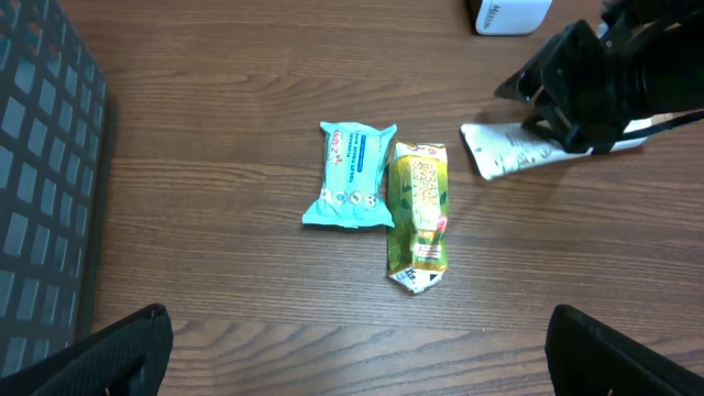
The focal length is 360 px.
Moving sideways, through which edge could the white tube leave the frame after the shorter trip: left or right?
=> Right
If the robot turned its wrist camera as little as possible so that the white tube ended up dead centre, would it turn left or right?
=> Right
